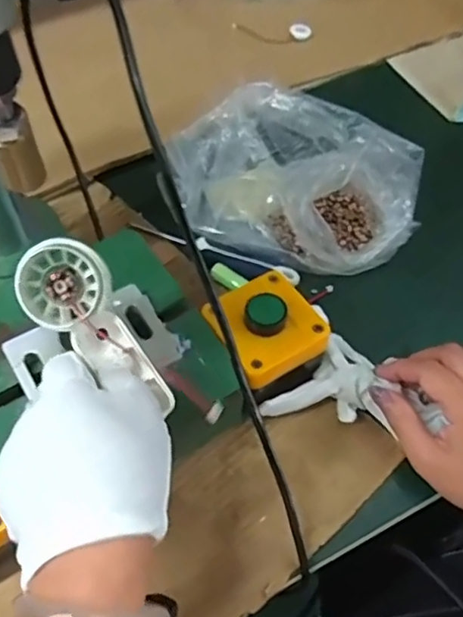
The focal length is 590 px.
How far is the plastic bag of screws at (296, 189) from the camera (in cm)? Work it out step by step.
Endpoints: (166, 145), (417, 223)
True span ≈ 21.9 cm
Span in pixels = √((417 − 166)² + (223 − 145)²) = 263 px
Distance = focal length × true span / span in pixels = 590 × 21.9 / 263 = 49.1 cm
